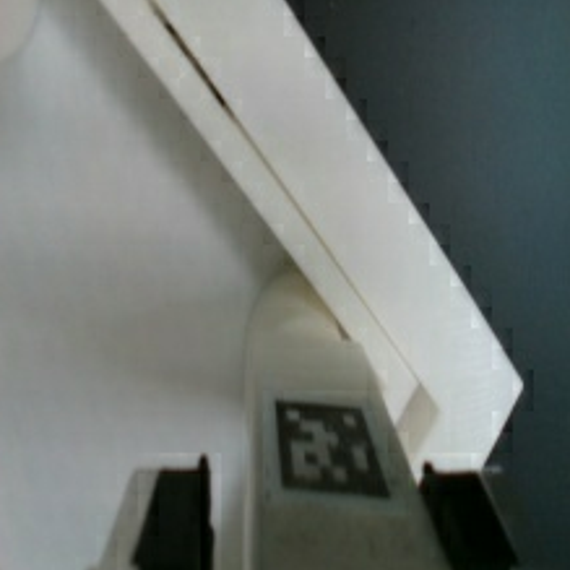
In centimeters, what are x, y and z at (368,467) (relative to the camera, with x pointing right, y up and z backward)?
(1.5, -1.8, -7.3)

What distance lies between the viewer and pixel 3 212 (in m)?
0.127

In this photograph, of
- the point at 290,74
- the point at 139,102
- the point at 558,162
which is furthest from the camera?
the point at 558,162

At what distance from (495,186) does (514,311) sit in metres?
0.029

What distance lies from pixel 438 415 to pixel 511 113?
0.216ft

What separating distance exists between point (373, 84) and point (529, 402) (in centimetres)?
9.6

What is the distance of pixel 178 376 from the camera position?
140 mm

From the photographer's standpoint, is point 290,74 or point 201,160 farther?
point 201,160

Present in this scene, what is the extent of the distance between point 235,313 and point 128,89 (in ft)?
0.166

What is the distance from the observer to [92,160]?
126 mm

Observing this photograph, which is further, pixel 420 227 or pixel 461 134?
pixel 461 134

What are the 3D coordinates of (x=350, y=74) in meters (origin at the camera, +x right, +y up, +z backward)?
(0.021, 0.039, -0.133)

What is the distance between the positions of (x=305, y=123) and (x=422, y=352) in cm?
5.1

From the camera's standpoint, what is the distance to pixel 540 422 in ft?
0.537

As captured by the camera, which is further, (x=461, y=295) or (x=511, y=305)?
(x=511, y=305)

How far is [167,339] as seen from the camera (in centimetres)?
13.7

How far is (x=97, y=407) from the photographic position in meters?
0.139

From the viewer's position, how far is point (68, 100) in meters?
0.123

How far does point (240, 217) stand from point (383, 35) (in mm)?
57

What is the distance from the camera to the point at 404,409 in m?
0.128

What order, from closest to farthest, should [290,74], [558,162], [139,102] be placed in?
[290,74], [139,102], [558,162]

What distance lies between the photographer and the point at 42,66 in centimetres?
12.1

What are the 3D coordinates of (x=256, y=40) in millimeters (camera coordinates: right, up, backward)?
(-7, 34, -102)
